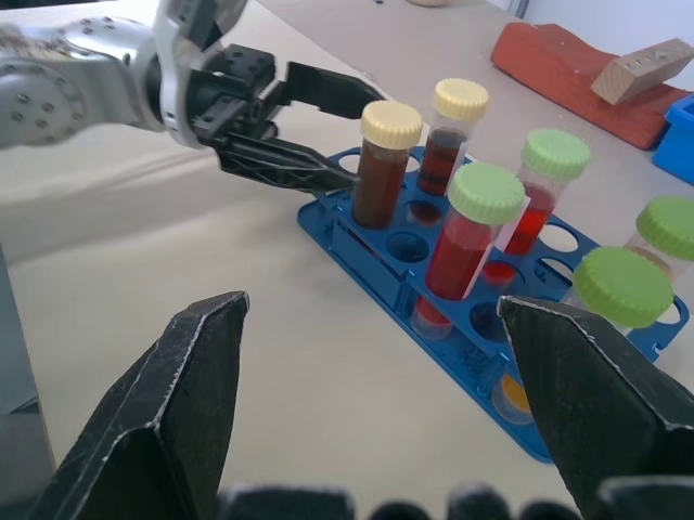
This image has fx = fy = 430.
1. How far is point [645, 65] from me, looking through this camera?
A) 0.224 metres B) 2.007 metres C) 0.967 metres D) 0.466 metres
D
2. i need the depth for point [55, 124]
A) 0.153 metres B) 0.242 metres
B
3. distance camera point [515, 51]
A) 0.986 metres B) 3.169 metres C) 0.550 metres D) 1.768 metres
C
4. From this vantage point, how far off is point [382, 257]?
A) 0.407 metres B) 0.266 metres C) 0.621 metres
B
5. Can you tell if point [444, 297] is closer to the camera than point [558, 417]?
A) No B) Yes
A
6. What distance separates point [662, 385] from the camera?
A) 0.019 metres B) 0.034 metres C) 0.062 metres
C
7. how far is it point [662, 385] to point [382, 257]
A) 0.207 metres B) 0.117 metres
A
